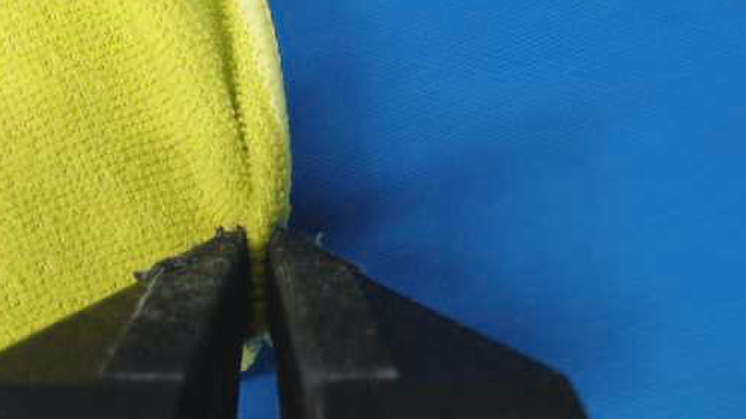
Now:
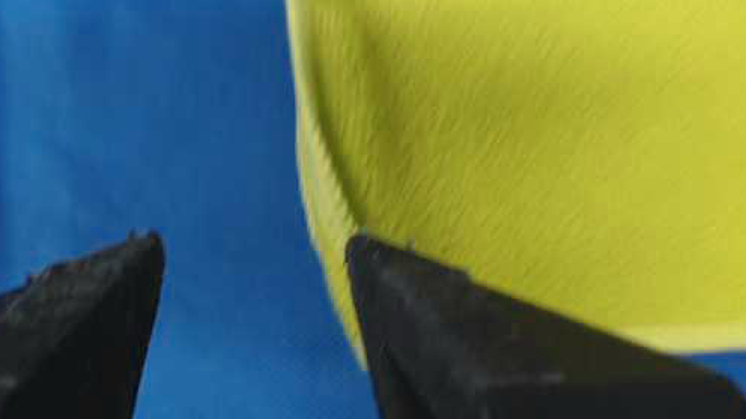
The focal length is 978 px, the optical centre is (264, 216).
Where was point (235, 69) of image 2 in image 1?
out of view
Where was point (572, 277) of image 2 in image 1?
out of view
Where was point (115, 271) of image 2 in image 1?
on the gripper
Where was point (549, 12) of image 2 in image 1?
out of view
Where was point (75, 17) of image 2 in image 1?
out of view
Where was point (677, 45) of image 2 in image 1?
out of view
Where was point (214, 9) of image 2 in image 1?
out of view
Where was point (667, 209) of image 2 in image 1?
out of view
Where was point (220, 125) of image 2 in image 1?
out of view
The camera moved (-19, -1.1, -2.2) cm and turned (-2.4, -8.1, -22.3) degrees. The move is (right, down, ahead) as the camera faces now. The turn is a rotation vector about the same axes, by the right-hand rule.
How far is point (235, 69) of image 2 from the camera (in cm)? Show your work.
Same point in image 1: out of view, so can't triangulate
Depth ≈ 23.5 cm
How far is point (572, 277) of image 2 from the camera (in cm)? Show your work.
Same point in image 1: out of view, so can't triangulate
Depth ≈ 21.4 cm
